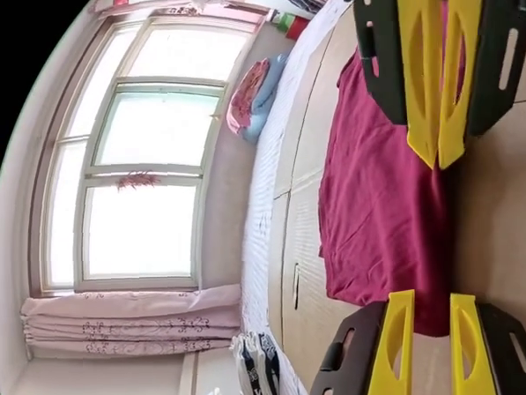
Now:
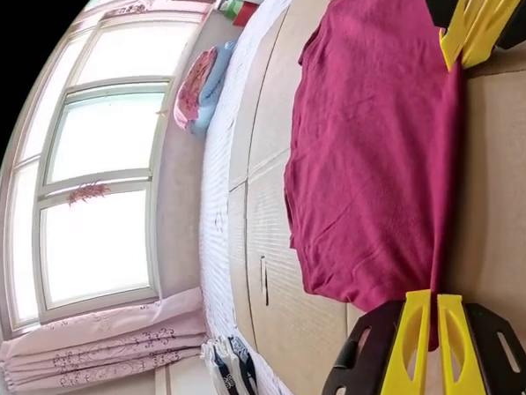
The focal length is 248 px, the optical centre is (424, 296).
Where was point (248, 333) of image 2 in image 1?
[277, 333]
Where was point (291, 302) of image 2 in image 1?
[315, 309]
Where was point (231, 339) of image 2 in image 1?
[261, 336]
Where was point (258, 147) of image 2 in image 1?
[301, 161]
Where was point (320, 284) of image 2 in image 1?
[340, 289]
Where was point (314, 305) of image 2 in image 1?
[334, 311]
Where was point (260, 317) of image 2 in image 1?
[289, 320]
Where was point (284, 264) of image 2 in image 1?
[313, 273]
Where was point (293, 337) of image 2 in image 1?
[315, 340]
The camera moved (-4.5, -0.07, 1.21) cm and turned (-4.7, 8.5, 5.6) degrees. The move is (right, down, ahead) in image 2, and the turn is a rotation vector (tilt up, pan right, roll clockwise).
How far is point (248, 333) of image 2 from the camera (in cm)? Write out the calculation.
In image 1: (277, 333)
Lens distortion: too large to triangulate
Depth: about 95.4 cm
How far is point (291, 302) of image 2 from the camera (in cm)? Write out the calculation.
In image 1: (315, 309)
Lens distortion: too large to triangulate
Depth: about 56.2 cm
